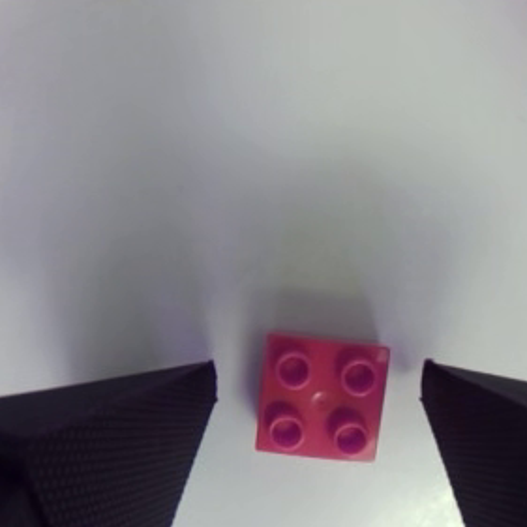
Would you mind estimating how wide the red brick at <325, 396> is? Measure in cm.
3.2cm
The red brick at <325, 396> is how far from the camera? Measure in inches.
4.1in
